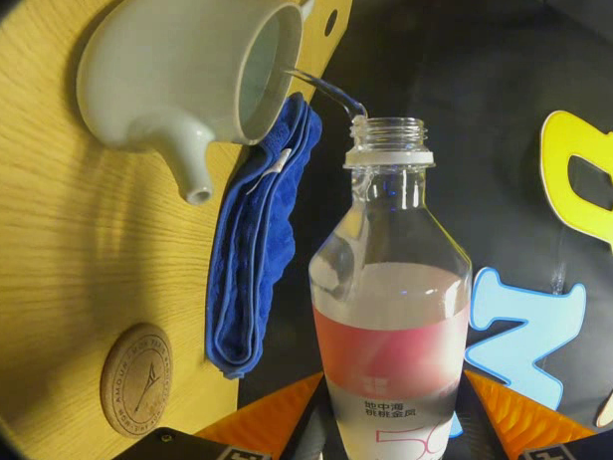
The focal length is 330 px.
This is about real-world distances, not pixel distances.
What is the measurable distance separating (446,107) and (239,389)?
2.169 ft

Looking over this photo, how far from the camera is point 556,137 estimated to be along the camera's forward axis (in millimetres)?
474

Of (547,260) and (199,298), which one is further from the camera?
(547,260)

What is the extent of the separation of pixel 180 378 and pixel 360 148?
0.230 m

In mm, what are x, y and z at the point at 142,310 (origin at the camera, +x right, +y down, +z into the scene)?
(-93, 47, 155)

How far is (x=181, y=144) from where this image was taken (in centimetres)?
7.4

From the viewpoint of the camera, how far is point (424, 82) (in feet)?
1.590

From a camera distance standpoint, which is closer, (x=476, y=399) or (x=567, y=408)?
(x=476, y=399)

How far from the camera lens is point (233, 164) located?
0.871 feet

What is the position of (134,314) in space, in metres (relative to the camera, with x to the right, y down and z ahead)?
(-0.093, 0.047, 0.145)

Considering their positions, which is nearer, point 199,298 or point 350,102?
point 199,298

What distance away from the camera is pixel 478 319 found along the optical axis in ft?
1.482

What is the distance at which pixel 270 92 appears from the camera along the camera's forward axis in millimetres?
115

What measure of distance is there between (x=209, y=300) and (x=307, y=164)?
335 mm

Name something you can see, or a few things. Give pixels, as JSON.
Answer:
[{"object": "round cork coaster", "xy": [136, 379]}, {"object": "clear water bottle", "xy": [392, 310]}, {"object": "teapot", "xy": [172, 69]}]

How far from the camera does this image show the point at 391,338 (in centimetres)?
8.9

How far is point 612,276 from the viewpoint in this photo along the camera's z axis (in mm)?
458

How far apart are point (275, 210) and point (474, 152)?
0.389m
